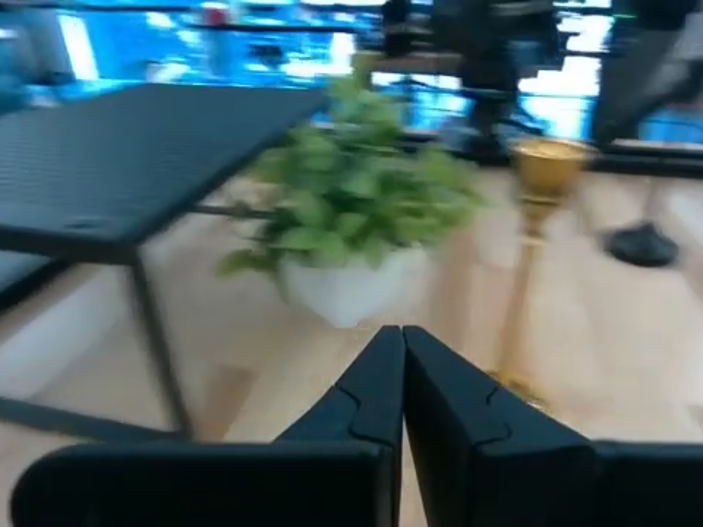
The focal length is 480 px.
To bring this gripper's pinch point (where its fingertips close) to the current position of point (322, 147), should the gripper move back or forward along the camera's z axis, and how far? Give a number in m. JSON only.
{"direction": "forward", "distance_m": 0.164}

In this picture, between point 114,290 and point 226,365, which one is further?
point 114,290

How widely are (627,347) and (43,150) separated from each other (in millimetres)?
413

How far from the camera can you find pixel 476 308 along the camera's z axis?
1.263ft

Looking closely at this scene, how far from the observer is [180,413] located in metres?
0.251

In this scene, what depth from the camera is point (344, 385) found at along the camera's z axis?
0.245 feet

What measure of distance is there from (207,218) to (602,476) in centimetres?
54.2

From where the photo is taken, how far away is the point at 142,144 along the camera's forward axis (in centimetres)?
30.2

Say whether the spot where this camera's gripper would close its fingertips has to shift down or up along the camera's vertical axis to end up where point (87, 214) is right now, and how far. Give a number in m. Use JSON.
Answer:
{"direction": "up", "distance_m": 0.041}

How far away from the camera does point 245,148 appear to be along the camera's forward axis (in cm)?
29.2

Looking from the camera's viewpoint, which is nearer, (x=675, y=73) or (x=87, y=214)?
(x=87, y=214)

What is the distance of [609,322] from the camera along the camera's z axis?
365mm

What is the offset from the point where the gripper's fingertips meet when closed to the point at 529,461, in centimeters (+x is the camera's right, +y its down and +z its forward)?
(0.4, -0.2, -6.6)

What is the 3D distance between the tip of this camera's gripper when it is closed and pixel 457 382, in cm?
3.5

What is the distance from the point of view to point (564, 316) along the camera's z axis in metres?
0.373

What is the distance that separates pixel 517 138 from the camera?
70.4 cm

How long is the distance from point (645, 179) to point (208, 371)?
0.622m

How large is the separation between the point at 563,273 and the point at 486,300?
9.3 centimetres

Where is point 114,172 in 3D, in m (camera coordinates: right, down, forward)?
(-0.126, -0.049, 0.254)

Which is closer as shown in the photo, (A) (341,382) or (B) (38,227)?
(A) (341,382)

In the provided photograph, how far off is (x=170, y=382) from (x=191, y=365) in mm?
94

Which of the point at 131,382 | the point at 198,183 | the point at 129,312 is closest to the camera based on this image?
the point at 198,183

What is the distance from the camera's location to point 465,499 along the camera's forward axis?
6.1cm

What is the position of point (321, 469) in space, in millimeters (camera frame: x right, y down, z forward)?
(-2, 15, 35)

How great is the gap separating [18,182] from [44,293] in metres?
0.208

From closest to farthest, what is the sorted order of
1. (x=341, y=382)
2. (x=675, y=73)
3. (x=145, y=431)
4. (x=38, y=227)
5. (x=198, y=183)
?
(x=341, y=382)
(x=38, y=227)
(x=198, y=183)
(x=145, y=431)
(x=675, y=73)

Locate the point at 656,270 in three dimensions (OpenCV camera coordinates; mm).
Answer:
(284, 6, 432)
